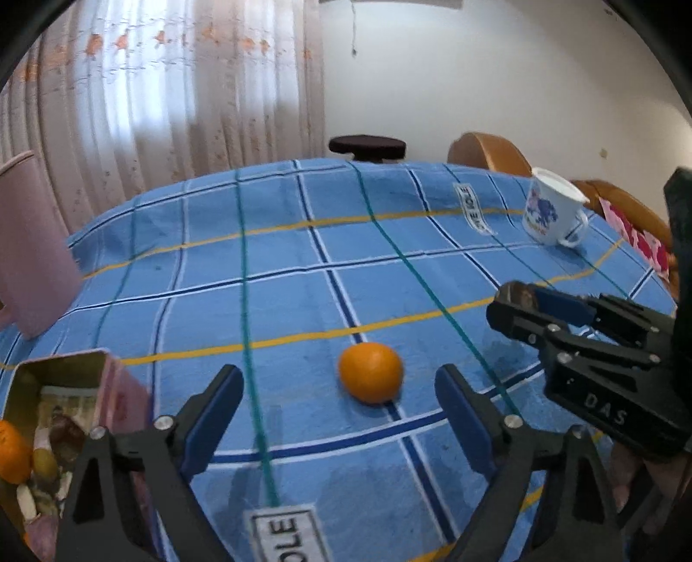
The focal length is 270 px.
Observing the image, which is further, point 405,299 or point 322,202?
point 322,202

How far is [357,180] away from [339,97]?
89.81 inches

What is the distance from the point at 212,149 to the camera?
3.425 ft

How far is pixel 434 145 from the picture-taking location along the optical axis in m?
1.981

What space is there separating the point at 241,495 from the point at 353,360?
0.326ft

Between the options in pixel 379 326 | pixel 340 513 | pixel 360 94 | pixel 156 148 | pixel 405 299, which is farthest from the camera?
pixel 360 94

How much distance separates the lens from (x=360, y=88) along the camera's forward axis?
71.53 inches

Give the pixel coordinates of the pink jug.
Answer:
(30,242)

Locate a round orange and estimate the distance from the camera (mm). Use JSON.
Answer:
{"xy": [371, 378], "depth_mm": 135}

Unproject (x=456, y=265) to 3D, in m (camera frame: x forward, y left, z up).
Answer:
(0.251, -0.121, 0.031)

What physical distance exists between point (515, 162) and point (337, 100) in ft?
5.569

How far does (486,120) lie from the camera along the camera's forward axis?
5.444ft

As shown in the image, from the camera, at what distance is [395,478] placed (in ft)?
0.367

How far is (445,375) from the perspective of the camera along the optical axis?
0.315ft

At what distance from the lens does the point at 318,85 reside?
1.727 m

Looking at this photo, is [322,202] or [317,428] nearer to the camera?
[317,428]

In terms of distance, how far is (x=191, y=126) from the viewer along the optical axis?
913mm

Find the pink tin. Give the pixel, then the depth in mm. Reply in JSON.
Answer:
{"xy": [126, 389], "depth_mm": 114}

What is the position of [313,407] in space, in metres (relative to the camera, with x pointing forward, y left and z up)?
(0.145, 0.015, -0.066)

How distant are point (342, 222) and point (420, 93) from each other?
2293 millimetres
